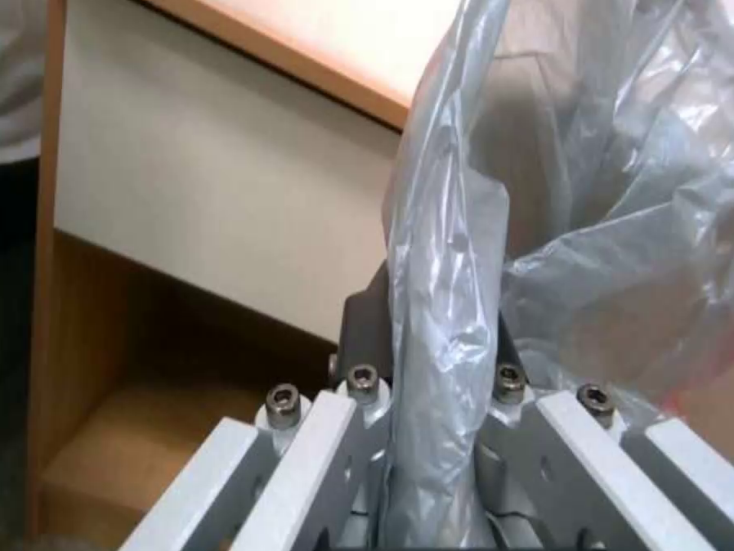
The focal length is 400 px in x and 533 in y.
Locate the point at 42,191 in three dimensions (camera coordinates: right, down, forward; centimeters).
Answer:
(-24.9, -4.8, 31.0)

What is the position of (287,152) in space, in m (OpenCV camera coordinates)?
(-0.059, -0.069, 0.300)

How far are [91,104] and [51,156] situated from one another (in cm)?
4.7

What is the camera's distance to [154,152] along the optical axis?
0.300 meters

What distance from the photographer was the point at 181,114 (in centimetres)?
29.2

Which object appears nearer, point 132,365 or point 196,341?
point 132,365

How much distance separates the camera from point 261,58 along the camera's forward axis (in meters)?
0.271

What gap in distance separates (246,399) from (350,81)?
16.48 inches

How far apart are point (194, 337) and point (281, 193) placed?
0.409 meters

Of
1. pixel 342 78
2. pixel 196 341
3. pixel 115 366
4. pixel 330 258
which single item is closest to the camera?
pixel 342 78

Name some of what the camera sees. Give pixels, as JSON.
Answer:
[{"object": "bag", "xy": [441, 311]}]

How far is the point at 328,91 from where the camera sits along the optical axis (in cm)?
27.6

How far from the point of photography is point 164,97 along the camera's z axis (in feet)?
0.949

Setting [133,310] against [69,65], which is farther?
[133,310]

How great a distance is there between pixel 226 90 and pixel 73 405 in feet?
1.054

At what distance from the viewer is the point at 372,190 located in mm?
308

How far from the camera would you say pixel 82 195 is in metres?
0.309

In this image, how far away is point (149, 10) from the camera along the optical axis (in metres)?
0.272
